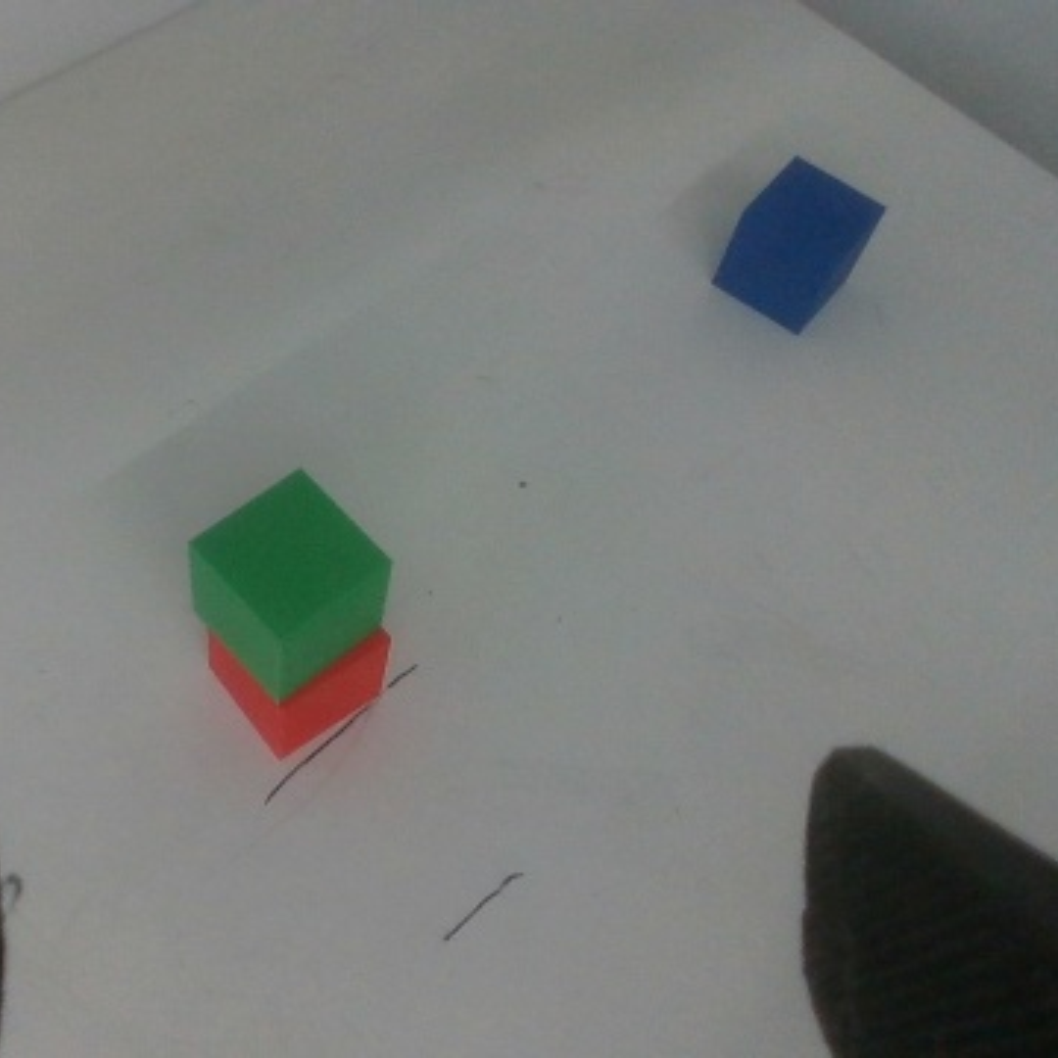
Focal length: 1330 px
<question>After a quarter turn clockwise, is the blue cube at [809, 221] below or above the green cube at [292, 574]?</question>
<answer>Below.</answer>
<question>If the green cube at [292, 574] slid into the blue cube at [809, 221], which way would the blue cube at [809, 221] get knocked from the camera's view, left or right?</question>
<answer>Right.</answer>
